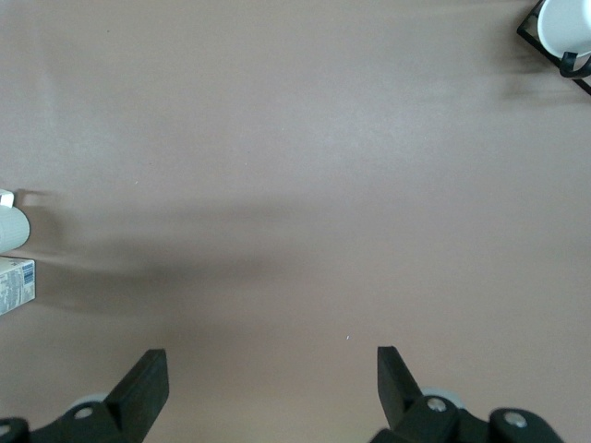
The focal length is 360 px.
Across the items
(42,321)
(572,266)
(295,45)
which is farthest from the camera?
(42,321)

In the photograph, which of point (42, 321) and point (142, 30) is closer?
point (142, 30)

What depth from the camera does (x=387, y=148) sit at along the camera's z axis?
1.839 feet

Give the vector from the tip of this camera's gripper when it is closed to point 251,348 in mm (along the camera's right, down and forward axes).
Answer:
(-71, 162, 465)

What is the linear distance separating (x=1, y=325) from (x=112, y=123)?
1.392 feet

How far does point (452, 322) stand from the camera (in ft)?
1.99

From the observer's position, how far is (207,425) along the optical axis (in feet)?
2.17

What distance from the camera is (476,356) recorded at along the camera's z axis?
2.023ft

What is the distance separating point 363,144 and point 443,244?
0.689 ft

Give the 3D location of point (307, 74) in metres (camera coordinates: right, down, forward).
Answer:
(0.014, -0.228, 0.545)

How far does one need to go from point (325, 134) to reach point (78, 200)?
0.42 metres

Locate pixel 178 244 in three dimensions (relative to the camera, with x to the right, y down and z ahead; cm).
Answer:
(-20.0, 3.6, 60.0)

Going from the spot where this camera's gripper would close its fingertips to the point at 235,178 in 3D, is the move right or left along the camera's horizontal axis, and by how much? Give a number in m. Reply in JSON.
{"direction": "left", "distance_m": 0.089}

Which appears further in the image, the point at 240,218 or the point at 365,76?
the point at 240,218

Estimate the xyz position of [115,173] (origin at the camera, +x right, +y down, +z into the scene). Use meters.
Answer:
(-0.299, -0.081, 0.583)

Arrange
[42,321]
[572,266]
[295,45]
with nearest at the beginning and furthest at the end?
[295,45], [572,266], [42,321]

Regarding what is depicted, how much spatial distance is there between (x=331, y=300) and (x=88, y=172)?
45.7 centimetres

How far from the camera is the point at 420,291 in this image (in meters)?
0.60

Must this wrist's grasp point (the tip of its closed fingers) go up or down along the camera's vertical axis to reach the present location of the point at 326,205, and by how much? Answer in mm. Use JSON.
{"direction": "up", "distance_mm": 88}

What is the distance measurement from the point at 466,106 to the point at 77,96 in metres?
0.61

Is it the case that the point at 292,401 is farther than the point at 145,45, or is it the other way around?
the point at 292,401

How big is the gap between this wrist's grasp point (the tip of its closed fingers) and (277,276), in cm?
44.2

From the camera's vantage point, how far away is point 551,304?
59.5 centimetres

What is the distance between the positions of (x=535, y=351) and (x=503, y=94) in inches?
17.10

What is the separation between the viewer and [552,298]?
59.4 centimetres

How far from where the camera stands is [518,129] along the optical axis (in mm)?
548

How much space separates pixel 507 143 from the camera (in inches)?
21.75
